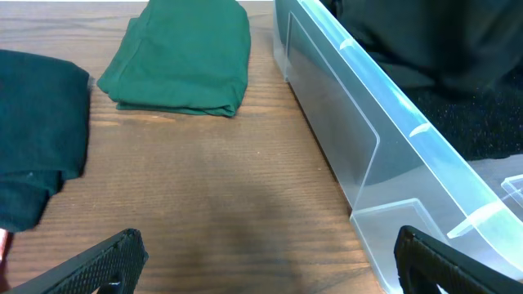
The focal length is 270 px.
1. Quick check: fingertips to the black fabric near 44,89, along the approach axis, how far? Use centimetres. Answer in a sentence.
Projected onto the approach axis, the distance from the fingertips to the black fabric near 44,89 comes to 19.7 centimetres.
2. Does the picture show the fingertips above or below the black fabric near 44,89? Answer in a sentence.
The fingertips appear below the black fabric near 44,89 in the picture.
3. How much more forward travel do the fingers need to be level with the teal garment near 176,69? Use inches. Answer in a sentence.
Looking down the gripper's axis, the fingertips are behind the teal garment near 176,69 by 10.0 inches.
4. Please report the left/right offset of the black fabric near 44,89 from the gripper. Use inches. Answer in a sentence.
The side offset from the fingertips to the black fabric near 44,89 works out to 8.9 inches to the left.
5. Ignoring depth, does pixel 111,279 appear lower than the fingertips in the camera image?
Yes.
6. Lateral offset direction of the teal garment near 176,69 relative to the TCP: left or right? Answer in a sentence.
For alignment with the teal garment near 176,69, the direction of travel is left.
